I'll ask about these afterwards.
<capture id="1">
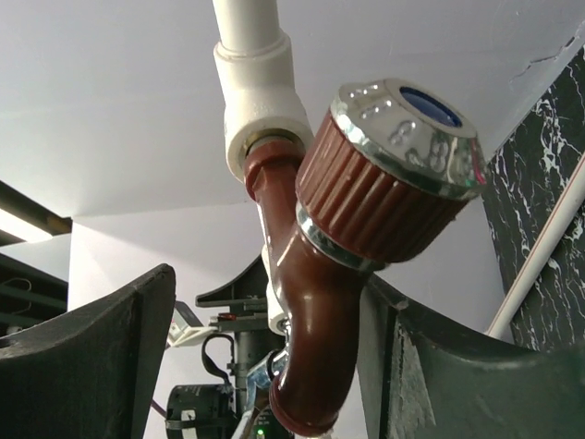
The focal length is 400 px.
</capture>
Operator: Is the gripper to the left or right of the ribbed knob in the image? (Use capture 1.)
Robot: Left.
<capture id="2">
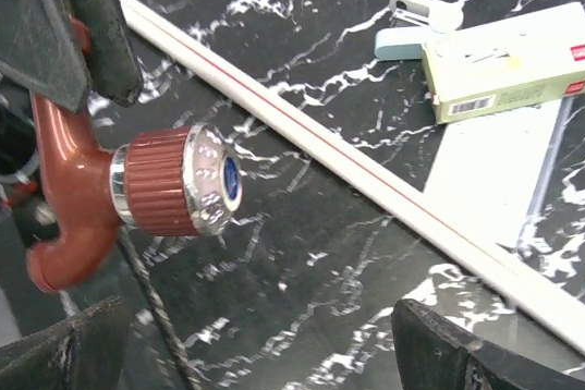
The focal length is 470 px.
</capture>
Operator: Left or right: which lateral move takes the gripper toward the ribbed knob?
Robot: Left.
